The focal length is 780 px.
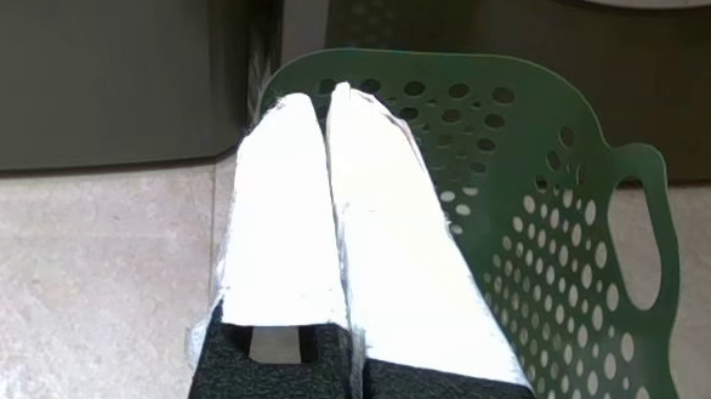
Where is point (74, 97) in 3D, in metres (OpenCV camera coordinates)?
(-0.315, -0.114, 0.843)

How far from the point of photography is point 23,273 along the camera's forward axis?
34.01 inches

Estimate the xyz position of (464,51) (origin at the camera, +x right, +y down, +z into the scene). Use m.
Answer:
(0.110, -0.155, 0.829)

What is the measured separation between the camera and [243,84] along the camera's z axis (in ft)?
2.986

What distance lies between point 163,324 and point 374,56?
386 mm

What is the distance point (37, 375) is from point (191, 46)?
381 mm

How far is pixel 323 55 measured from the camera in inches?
26.23

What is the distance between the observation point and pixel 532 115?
0.722m

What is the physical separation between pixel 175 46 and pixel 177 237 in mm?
236

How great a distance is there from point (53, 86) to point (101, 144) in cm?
10.8

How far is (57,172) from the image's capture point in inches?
37.46

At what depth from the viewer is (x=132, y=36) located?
789 mm

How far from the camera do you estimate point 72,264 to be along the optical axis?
0.880 m

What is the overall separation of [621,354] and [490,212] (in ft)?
0.804

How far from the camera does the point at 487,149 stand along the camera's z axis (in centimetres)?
77.1

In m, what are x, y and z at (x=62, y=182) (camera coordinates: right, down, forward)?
(-0.366, -0.021, 0.943)

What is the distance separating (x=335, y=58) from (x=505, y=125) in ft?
0.579

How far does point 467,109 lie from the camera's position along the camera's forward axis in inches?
28.94
